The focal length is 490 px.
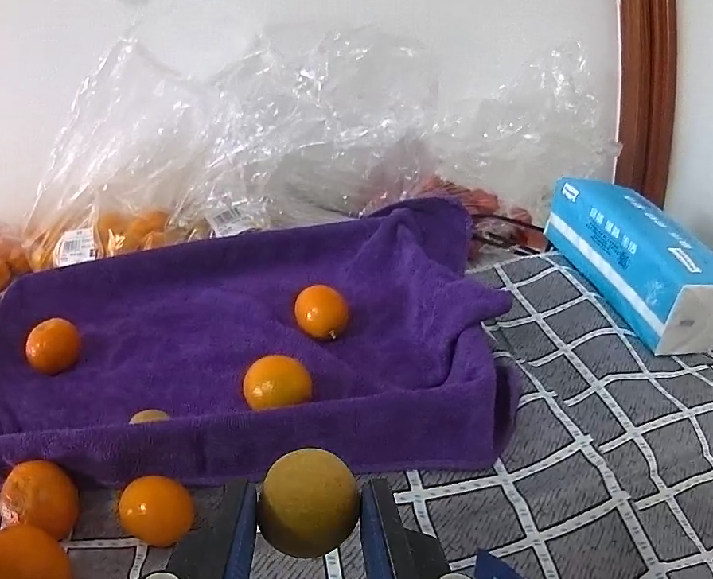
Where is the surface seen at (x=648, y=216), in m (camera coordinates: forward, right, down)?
(0.309, 0.211, -0.060)

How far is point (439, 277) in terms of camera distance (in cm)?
29.2

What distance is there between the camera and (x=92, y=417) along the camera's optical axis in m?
0.245

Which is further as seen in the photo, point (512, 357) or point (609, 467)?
point (512, 357)

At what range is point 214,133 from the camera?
42.4 centimetres

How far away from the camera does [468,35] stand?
0.485 m

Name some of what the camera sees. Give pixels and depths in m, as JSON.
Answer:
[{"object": "dull yellow-green citrus fruit", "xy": [309, 501], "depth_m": 0.099}, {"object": "purple towel tray", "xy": [173, 456], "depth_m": 0.198}, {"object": "blue tissue pack", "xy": [646, 261], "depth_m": 0.273}, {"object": "checked cloth", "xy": [698, 464], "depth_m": 0.196}]

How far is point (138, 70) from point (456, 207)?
0.300 m

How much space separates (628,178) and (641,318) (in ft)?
1.198

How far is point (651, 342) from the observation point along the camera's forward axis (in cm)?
27.0

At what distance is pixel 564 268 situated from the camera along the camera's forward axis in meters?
0.346

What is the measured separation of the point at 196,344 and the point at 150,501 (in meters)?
0.139

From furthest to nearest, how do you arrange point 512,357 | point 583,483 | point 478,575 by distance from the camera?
1. point 512,357
2. point 583,483
3. point 478,575

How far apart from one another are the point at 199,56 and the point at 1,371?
36.1cm

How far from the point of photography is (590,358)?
0.265 meters

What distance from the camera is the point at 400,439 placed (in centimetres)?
20.8

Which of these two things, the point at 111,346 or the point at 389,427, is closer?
the point at 389,427

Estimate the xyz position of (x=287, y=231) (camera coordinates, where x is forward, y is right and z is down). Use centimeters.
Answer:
(37.8, -5.3, -4.5)
